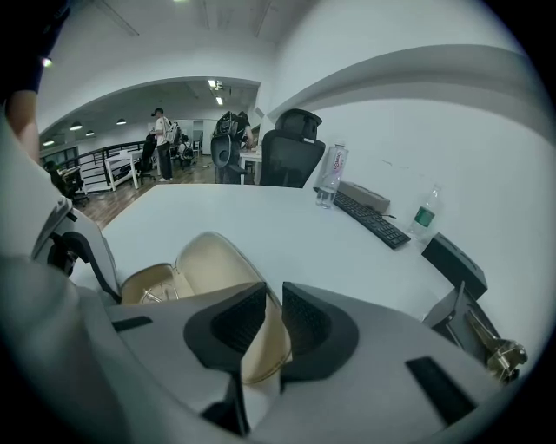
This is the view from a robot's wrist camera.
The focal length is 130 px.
The point at column 296, row 146 or the point at column 246, row 222: which one is nearer the camera? point at column 246, row 222
Can the camera see the keyboard right now? yep
The point at column 180, row 243 — depth? Answer in cm. Number only. 20.7
